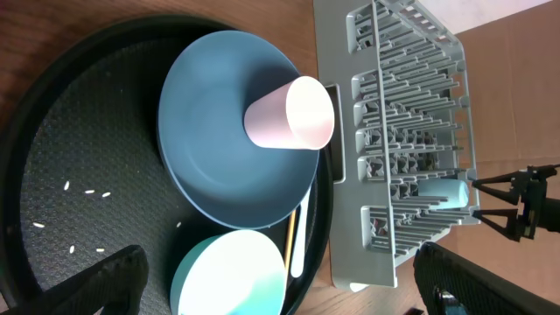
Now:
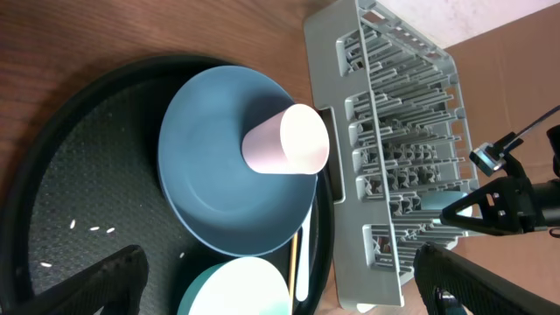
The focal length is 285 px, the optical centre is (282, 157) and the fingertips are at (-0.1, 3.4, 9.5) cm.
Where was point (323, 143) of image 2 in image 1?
[329, 118]
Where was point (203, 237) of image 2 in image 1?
[202, 207]
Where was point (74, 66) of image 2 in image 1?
[70, 18]
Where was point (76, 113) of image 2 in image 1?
[71, 69]
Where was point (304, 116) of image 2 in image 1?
[311, 90]
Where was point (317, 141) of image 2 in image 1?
[323, 115]
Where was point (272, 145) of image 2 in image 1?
[277, 118]
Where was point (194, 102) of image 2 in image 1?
[196, 68]
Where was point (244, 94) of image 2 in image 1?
[249, 63]
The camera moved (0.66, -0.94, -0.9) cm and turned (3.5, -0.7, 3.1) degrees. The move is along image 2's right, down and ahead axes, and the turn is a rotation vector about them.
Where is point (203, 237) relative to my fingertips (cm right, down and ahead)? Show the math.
Same point in image 1: (202, 207)
Lens distortion: small
With the camera's turn undone = (202, 207) rotated by (-3.5, 0.7, -3.1) degrees = (208, 229)
Shift in y = 229 - 237 = -8 px, too small to triangulate
Depth by eye ≈ 25.8 cm
Right of the camera = (x - centre x) × depth / focal length = (203 - 282) × 25.8 / 285 = -7.2 cm
Down from the camera = (y - centre y) × depth / focal length = (237 - 157) × 25.8 / 285 = 7.2 cm
From the fingertips = (right, down, depth) - fingertips = (-7.2, 7.2, 25.8) - (-0.1, 3.4, 9.5) = (-7.1, 3.8, 16.3) cm
Between the fingers? no
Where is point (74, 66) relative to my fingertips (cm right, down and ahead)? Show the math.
Same point in image 1: (70, 18)
Lens distortion: small
With the camera's turn undone = (70, 18) rotated by (-3.5, 0.7, -3.1) degrees = (74, 51)
Shift in y = 51 - 66 = -15 px
Pixels from centre = 51 - 157 = -106 px
Depth = (focal length × move down - pixels from centre × move ahead) / shift = (285 × (-0.94) - (-106) × (-0.9)) / (-15) = (-267.9 - 95.4) / (-15) = -363.3 / (-15) = 24.2 cm
Right of the camera ≈ -17.9 cm
Down from the camera ≈ -7.9 cm
From the fingertips = (right, down, depth) - fingertips = (-17.9, -7.9, 24.2) - (-0.1, 3.4, 9.5) = (-17.8, -11.3, 14.7) cm
Between the fingers? no
